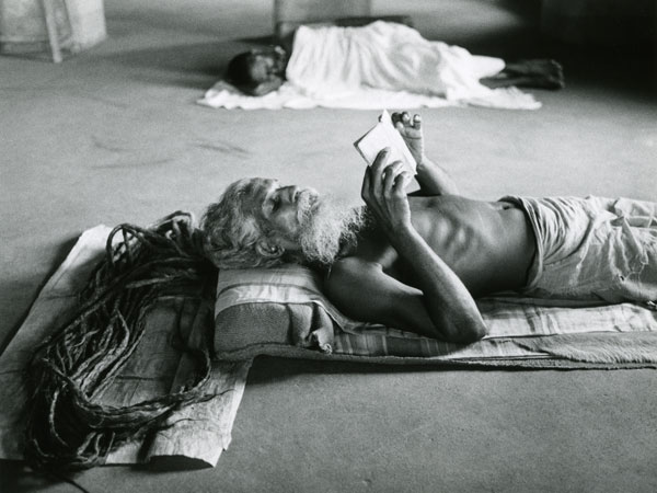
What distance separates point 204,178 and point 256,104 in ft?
4.16

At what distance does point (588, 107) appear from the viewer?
473 centimetres

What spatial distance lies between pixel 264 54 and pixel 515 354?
11.6ft

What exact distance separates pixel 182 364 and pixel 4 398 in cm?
54

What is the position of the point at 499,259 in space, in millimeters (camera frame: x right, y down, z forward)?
(586, 43, 2312)

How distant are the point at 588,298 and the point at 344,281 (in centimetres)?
95

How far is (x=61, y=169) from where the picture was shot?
3832 millimetres

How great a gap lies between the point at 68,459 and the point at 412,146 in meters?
1.63

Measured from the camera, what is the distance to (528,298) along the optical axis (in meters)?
2.49

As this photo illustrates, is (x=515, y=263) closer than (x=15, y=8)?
Yes

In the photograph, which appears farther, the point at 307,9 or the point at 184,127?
the point at 307,9

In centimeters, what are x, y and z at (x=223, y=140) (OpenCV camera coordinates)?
(-66, -66, 425)

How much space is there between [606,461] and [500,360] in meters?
0.46

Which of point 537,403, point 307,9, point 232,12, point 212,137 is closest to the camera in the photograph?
point 537,403

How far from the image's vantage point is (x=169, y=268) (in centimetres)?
261

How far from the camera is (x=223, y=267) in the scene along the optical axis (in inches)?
93.3

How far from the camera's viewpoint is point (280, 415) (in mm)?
2078

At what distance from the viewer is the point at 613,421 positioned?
80.4 inches

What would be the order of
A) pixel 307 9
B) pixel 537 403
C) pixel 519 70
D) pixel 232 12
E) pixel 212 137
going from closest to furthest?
pixel 537 403, pixel 212 137, pixel 519 70, pixel 307 9, pixel 232 12

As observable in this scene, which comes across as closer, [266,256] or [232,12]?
[266,256]

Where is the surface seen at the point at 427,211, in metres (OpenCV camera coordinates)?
(0.34, -0.12, 2.32)

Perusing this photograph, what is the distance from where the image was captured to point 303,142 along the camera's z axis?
13.8ft

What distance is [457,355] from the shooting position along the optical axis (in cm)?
225
